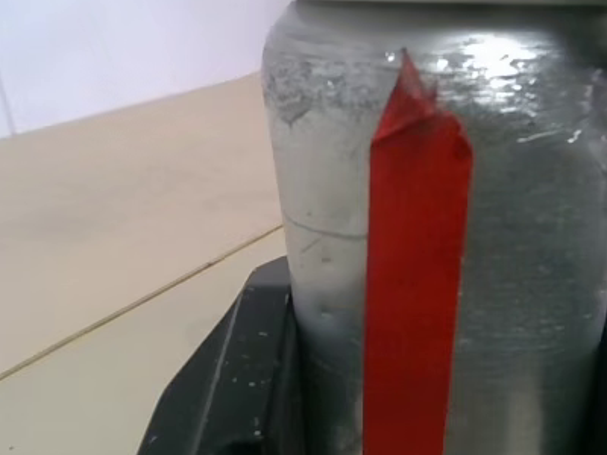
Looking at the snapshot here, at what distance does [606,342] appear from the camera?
0.067m

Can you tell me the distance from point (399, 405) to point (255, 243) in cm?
28.8

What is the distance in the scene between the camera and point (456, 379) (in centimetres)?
6.4

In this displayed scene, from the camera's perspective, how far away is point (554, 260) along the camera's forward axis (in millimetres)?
59

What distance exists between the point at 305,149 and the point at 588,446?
2.03 inches

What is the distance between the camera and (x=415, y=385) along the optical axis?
61mm

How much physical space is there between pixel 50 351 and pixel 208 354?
0.758ft

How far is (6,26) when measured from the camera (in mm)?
642

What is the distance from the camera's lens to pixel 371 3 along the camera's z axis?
0.058 m

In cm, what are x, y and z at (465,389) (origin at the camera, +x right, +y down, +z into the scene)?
(1.8, 1.8, 6.4)

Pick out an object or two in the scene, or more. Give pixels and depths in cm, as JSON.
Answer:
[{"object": "jar", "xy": [448, 325], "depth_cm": 5.8}]

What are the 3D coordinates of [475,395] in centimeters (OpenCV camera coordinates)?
(1.9, 1.9, 6.5)

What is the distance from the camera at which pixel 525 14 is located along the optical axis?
5.4 cm

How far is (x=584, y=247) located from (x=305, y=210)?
30 mm

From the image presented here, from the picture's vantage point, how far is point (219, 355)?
0.070m
